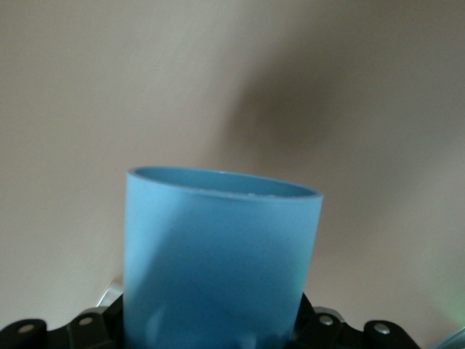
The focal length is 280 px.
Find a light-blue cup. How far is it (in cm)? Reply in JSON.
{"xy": [221, 262], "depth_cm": 8.4}
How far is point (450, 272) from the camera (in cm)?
39.6
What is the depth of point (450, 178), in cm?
32.8
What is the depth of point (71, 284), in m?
0.413
